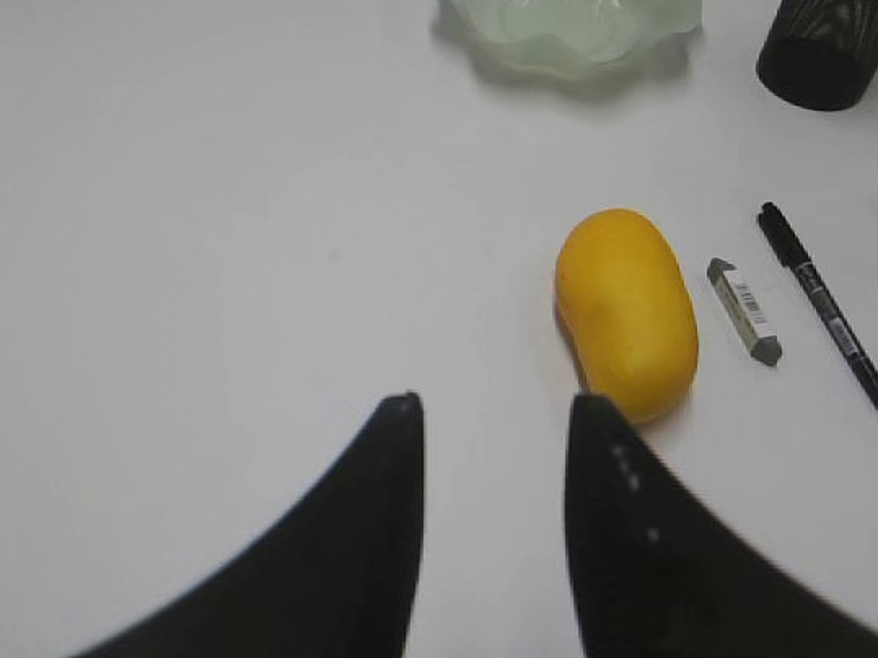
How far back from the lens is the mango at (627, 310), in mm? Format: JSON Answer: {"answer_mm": 376}
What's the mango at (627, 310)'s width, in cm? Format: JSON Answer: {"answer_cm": 6.2}
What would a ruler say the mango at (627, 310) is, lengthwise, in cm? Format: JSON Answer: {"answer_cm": 10.9}
